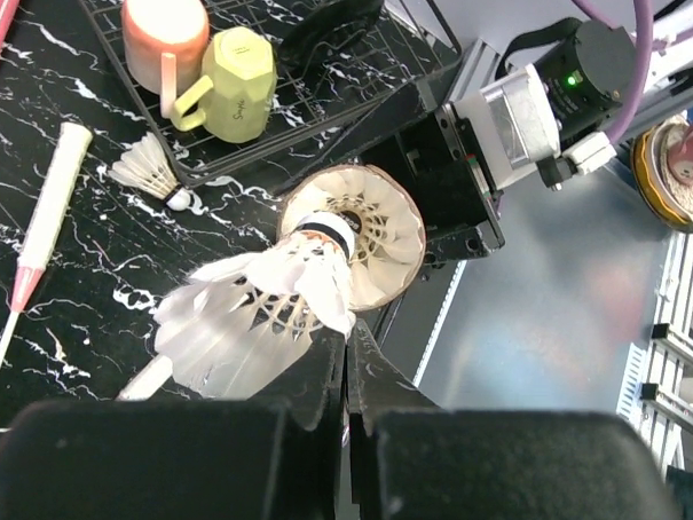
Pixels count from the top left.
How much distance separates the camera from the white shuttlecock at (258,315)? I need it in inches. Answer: 6.2 inches.
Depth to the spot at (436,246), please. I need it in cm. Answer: 29.0 centimetres.
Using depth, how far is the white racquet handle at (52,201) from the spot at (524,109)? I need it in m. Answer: 0.463 metres.
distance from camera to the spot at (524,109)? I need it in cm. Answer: 21.6 centimetres.
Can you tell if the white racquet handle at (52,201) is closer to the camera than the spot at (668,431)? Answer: Yes.
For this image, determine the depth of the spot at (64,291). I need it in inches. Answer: 18.3 inches.
